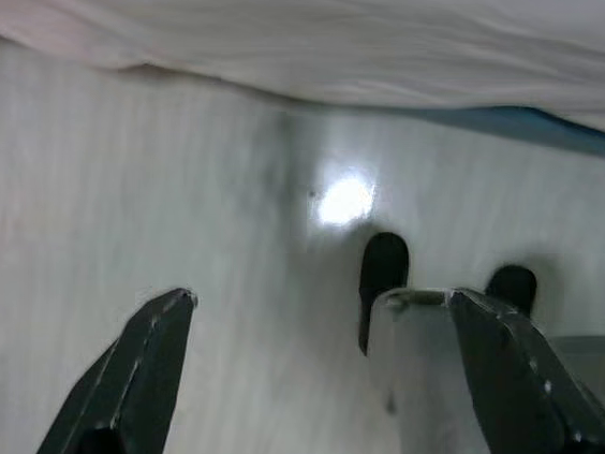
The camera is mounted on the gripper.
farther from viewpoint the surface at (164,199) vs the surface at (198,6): surface at (164,199)
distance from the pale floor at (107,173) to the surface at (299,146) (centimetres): 30.7
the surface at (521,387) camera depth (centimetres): 7.9
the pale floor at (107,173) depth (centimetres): 67.7
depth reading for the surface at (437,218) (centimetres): 62.9
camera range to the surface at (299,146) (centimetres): 64.0
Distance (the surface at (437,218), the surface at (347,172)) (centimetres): 14.6
